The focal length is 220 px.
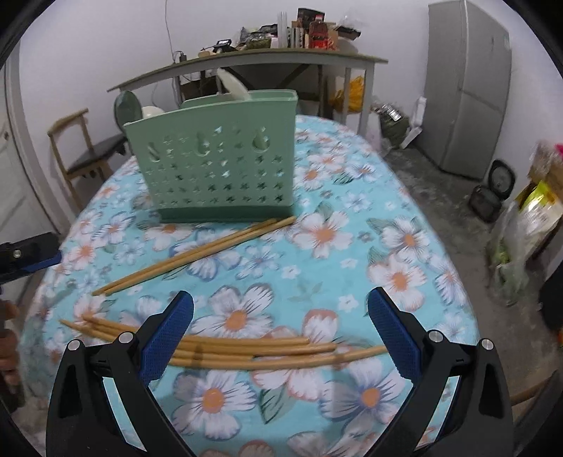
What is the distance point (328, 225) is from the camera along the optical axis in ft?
0.805

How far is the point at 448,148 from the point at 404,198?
166.3cm

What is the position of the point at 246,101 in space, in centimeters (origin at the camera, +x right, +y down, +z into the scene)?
(-2.8, -11.3, 16.1)

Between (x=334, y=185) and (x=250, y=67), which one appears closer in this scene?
(x=334, y=185)

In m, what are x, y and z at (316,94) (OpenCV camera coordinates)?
(0.297, -1.100, 1.466)

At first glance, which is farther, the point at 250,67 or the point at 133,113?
the point at 250,67

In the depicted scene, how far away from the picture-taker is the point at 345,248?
0.220 meters

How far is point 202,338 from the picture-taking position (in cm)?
15.3

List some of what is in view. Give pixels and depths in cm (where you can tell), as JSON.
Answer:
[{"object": "chair", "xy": [96, 153]}, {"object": "grey fridge", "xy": [468, 91]}, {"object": "green perforated utensil holder", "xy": [221, 165], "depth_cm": 20.9}, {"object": "cluttered side table", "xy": [267, 59], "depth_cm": 59.6}]

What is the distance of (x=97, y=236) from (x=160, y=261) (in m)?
0.148

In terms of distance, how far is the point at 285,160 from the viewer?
205mm

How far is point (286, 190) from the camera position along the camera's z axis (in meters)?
0.232

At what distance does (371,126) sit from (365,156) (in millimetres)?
1280

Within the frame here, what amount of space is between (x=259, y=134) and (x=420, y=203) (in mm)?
1273

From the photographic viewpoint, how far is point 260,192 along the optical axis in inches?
9.22

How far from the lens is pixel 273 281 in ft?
0.637

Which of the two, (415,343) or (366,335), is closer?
(415,343)

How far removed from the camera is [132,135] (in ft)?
0.579
